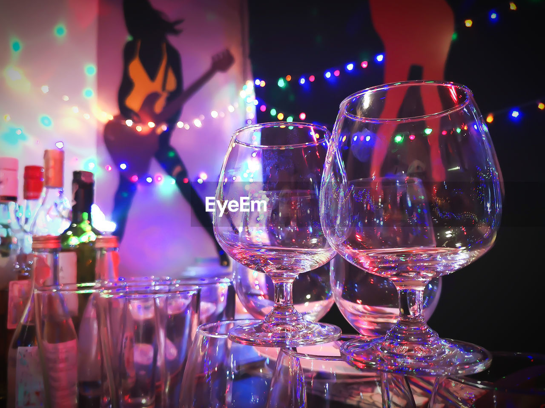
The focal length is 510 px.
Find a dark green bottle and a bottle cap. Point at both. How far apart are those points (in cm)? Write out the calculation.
Dark green bottle: pixel (82, 227), depth ≈ 67.4 cm
Bottle cap: pixel (83, 191), depth ≈ 67.2 cm
Gap across the image ≈ 4.8 cm
Depth gap = 67.4 − 67.2 = 0.2 cm
Distance = √(gap across the image² + depth gap²) = √(4.8² + 0.2²) = 4.8 cm
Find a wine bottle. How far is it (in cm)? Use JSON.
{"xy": [55, 213], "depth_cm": 76.6}
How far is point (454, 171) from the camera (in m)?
0.342
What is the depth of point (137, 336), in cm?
41.6
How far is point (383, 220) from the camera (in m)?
0.346
